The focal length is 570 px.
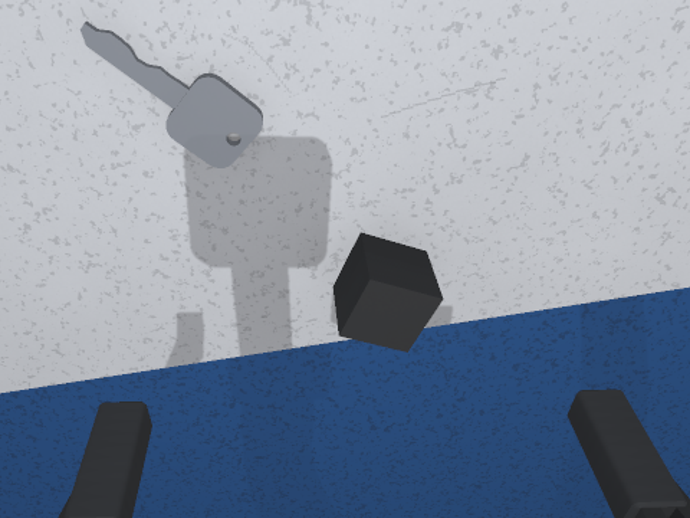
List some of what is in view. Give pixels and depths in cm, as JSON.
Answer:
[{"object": "key", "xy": [191, 105], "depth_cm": 14.7}, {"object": "cube", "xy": [385, 294], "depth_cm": 16.6}]

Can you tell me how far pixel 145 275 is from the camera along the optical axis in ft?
0.600

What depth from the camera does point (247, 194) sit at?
168mm

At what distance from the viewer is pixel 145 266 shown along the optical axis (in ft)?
0.593

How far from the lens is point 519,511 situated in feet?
5.438

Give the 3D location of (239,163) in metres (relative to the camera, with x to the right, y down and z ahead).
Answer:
(-0.030, -0.027, 0.162)

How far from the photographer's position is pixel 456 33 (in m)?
0.146

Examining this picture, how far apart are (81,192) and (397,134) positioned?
0.305 feet

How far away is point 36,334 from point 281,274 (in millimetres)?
90

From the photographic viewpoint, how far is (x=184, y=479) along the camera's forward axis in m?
1.436

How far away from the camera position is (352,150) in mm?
163

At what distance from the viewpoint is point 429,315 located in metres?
0.173

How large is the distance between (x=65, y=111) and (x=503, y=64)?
116mm

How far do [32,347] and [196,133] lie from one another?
0.108 m

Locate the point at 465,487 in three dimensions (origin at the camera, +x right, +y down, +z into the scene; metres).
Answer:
(0.319, 0.610, 1.557)
